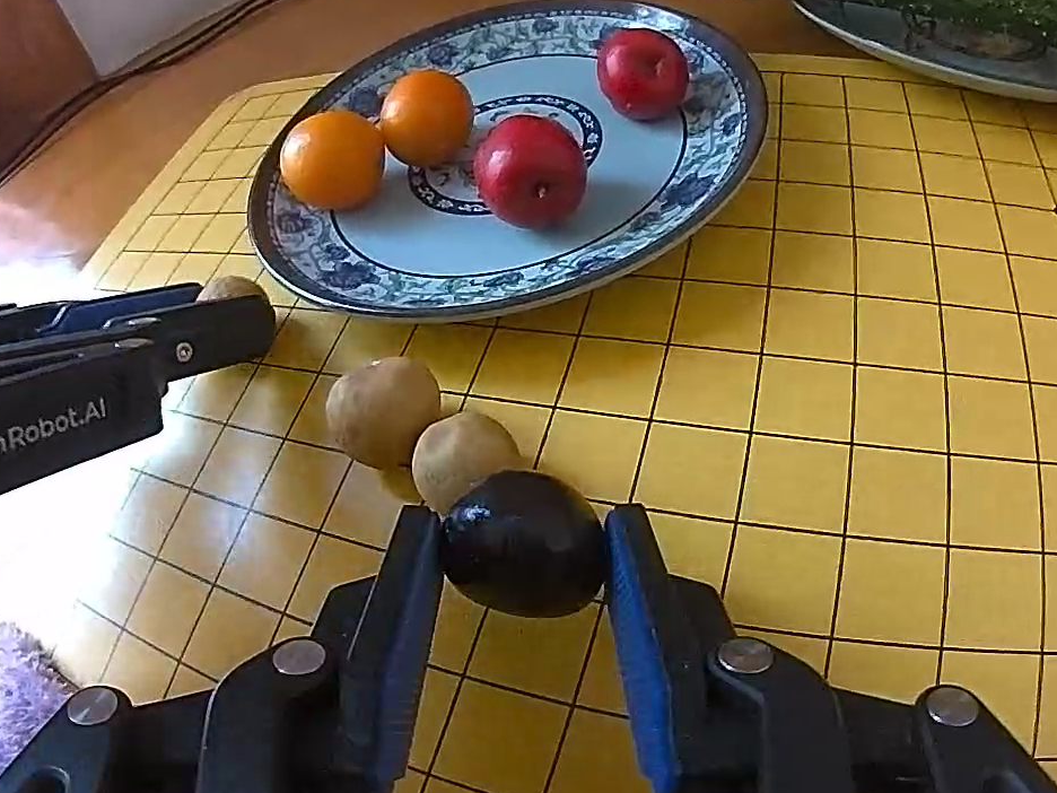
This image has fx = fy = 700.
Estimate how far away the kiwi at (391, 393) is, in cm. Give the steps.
Physical span ~ 2.6 cm
Edge pixels: (347, 453), (416, 361)
Span in the image = sqrt((416 - 347)**2 + (453 - 361)**2) = 115 px
Depth = focal length * physical span / span in the image = 700 * 2.6 / 115 = 15.8 cm
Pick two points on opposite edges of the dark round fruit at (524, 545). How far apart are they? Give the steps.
Physical span ~ 2.5 cm
Edge pixels: (520, 614), (529, 471)
Span in the image = sqrt((529 - 520)**2 + (614 - 471)**2) = 143 px
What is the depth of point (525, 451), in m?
0.16
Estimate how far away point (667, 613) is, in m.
0.09
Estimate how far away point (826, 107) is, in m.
0.22
